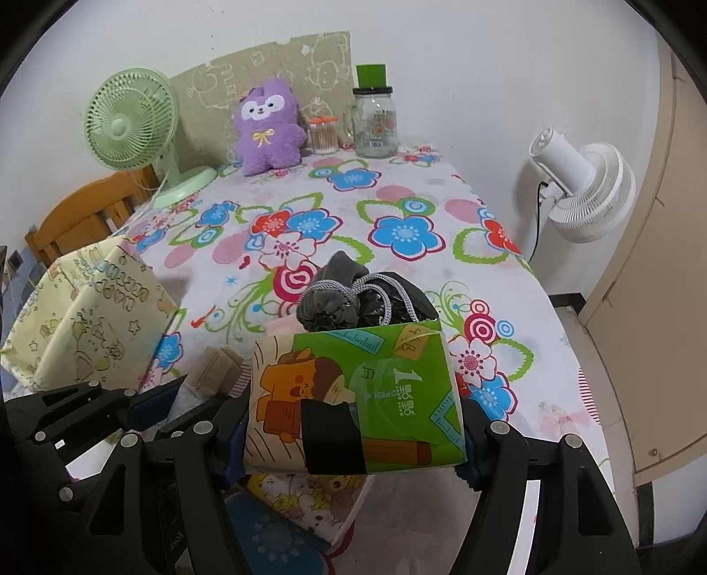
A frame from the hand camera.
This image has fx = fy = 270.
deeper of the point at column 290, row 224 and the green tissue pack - The point at column 290, row 224.
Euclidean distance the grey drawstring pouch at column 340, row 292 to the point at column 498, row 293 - 14.4cm.
